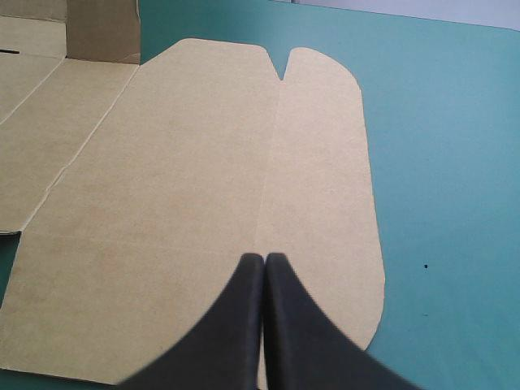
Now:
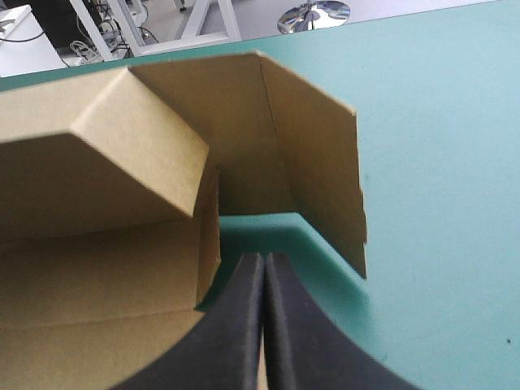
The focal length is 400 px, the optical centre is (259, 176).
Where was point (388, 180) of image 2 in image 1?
[340, 130]
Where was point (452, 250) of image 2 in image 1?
[385, 193]
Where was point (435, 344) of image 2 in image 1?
[356, 260]
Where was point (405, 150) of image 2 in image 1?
[360, 111]
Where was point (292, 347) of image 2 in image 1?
on the gripper
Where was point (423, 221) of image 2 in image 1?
[365, 167]
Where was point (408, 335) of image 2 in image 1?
[333, 249]
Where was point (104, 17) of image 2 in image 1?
out of view
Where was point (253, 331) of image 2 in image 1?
on the gripper
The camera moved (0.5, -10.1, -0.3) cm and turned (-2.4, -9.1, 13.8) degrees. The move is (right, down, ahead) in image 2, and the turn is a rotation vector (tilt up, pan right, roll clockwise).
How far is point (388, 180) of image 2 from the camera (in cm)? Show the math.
Match in image 1: (340, 130)
Lens distortion: small
With the camera's turn undone = (340, 130) rotated by (2.4, 9.1, -13.8) degrees = (393, 84)
Shift in y = 84 - 180 = -96 px
Pixels from centre = 84 - 176 = -92 px
Depth = (focal length * move down - pixels from centre * move ahead) / shift = (400 * (-10.1) - (-92) * (-0.3)) / (-96) = (-4040 - 27.6) / (-96) = -4067.6 / (-96) = 42.4 cm
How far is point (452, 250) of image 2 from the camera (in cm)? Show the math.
Match in image 1: (385, 193)
Lens distortion: small
With the camera's turn undone = (385, 193) rotated by (2.4, 9.1, -13.8) degrees = (457, 136)
Shift in y = 136 - 250 = -114 px
Pixels from centre = 136 - 176 = -40 px
Depth = (focal length * move down - pixels from centre * move ahead) / shift = (400 * (-10.1) - (-40) * (-0.3)) / (-114) = (-4040 - 12) / (-114) = -4052 / (-114) = 35.5 cm
